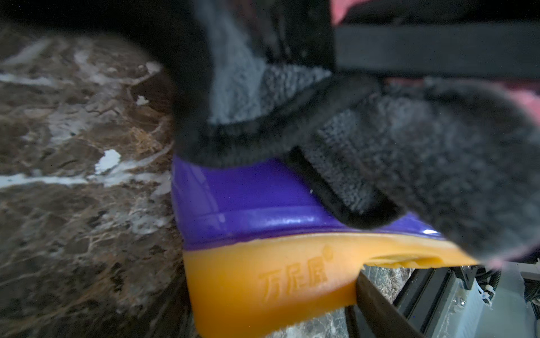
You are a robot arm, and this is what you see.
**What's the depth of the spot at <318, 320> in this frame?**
14.0 centimeters or so.

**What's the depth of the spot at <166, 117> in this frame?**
11.1 centimeters or so.

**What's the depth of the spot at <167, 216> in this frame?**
10.1 centimeters or so.

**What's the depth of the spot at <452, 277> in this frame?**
26.9 centimeters or so.

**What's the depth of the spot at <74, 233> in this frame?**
8.2 centimeters or so.

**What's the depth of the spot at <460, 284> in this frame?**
27.2 centimeters or so.

